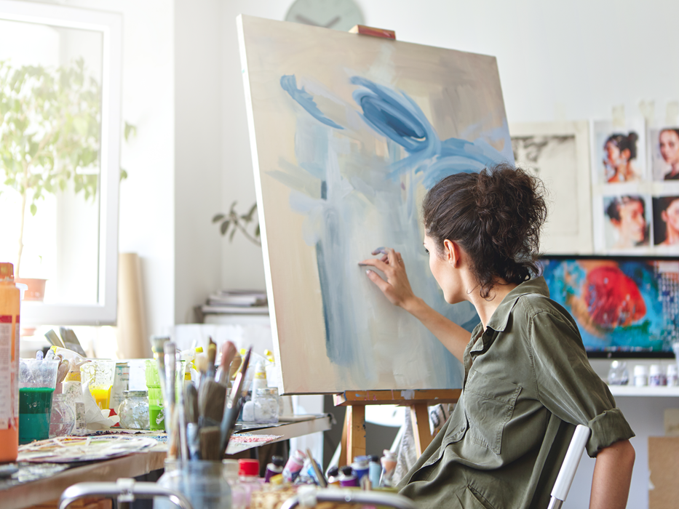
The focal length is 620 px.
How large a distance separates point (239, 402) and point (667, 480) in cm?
234

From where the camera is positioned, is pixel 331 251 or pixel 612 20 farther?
pixel 612 20

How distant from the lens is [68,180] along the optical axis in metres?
2.08

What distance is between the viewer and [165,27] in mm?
2622

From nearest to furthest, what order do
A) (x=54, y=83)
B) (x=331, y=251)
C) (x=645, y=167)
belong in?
(x=331, y=251)
(x=54, y=83)
(x=645, y=167)

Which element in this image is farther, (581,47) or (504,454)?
(581,47)

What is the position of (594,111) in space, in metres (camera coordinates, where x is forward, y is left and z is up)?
(2.75, -1.13, 0.63)

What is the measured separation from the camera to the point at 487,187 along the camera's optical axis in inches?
48.0

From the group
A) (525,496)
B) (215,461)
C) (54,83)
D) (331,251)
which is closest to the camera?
(215,461)

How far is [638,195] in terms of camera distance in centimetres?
268

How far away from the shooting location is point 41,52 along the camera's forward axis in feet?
6.59

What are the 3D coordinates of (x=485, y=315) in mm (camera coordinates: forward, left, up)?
(1284, -300, -127)

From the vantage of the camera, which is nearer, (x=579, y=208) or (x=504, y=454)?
(x=504, y=454)

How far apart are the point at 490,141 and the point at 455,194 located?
0.63 metres

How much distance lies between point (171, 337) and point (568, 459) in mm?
1828

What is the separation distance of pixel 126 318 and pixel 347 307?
4.33ft

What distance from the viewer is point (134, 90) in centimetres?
263

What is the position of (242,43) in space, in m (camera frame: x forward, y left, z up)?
(1.53, 0.24, 0.52)

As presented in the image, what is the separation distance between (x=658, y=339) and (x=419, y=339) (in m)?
1.55

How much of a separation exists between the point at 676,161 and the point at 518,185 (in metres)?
1.81

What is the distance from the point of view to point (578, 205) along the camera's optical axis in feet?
8.90

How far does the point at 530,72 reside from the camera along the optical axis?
279cm

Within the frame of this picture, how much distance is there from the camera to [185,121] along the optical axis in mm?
2696
